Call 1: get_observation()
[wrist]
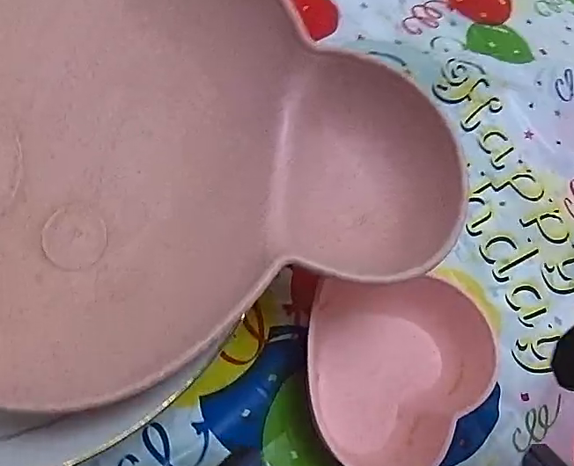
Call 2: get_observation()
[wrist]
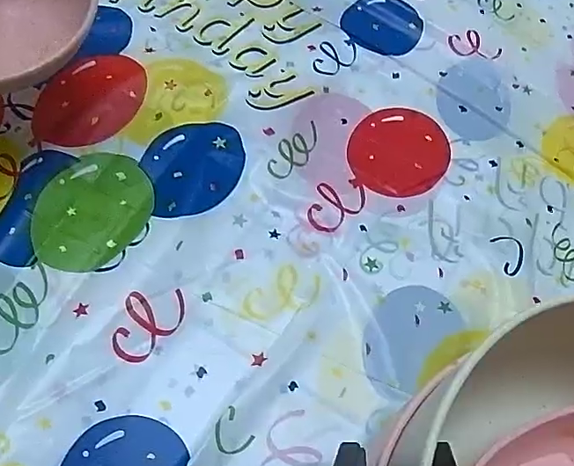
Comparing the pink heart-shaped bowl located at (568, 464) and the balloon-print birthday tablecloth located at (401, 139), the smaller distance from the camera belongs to the pink heart-shaped bowl.
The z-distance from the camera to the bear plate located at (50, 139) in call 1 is 0.194 meters.
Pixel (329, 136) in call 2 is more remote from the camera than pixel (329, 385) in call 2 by 0.050 meters.
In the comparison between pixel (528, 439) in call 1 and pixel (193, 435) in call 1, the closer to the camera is pixel (193, 435) in call 1.
